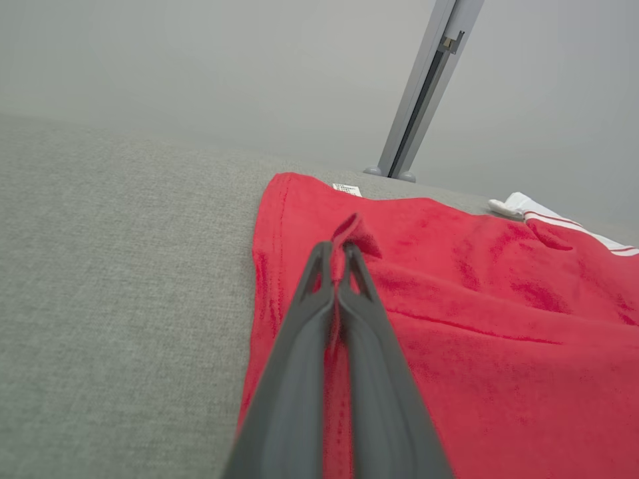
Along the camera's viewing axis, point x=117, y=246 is 19.2 centimetres out.
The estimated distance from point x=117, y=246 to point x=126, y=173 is 9.0 centimetres.
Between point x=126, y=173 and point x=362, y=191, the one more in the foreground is point x=126, y=173.
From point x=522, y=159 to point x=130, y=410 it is 74.8 centimetres.
